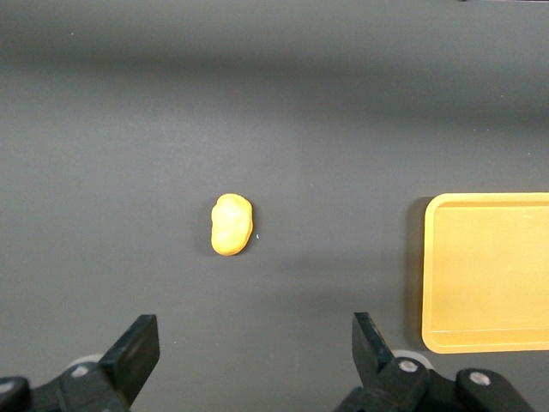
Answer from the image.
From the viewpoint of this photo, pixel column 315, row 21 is 53 cm away.
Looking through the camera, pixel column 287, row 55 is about 53 cm away.
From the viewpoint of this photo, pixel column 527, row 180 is 56 cm away.
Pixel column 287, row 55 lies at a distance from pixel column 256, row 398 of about 56 cm.
